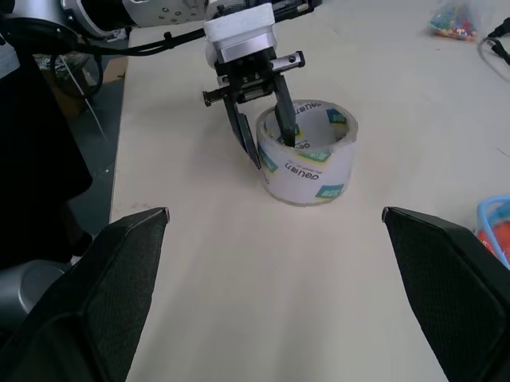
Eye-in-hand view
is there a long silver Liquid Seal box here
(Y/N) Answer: N
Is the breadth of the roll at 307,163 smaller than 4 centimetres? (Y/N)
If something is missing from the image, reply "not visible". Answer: N
